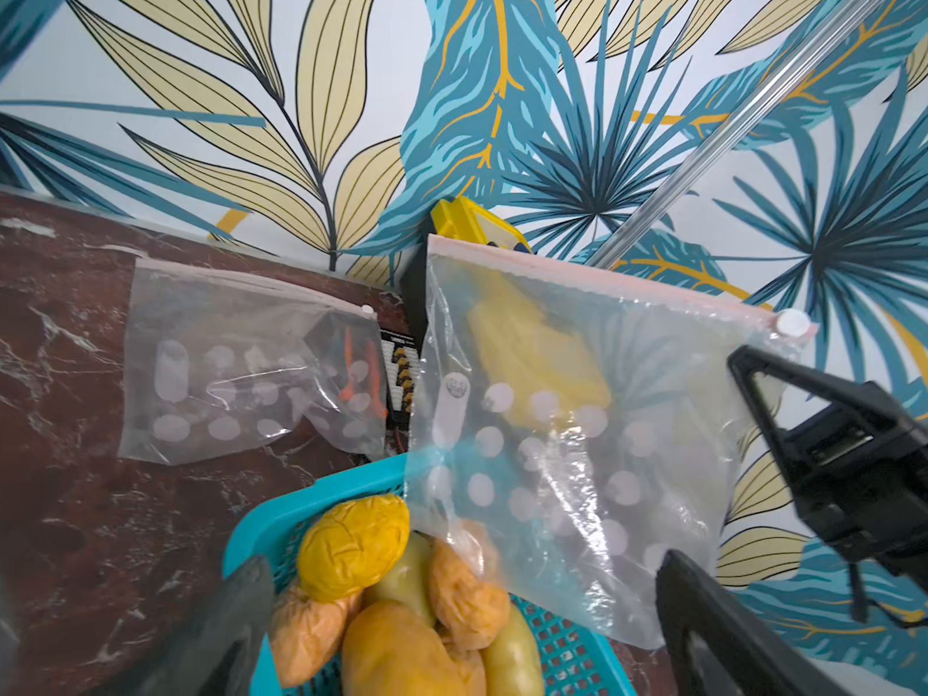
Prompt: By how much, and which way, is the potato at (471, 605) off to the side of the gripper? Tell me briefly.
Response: Just about 0.5 centimetres to the right.

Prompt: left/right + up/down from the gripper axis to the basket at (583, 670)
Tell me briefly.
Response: It's 10.2 centimetres to the right and 29.5 centimetres down.

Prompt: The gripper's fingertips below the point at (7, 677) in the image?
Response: Nope.

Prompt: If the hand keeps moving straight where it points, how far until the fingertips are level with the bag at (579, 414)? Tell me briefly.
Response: 16.6 centimetres forward.

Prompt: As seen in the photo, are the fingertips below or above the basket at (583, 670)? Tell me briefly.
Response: In the photo, the fingertips are above the basket at (583, 670).

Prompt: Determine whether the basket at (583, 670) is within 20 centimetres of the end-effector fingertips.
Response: nope

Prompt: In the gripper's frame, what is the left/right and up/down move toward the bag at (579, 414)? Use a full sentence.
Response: It's 8.2 centimetres to the right and 7.9 centimetres down in the gripper's frame.

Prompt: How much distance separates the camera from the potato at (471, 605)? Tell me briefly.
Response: About 28.4 centimetres.

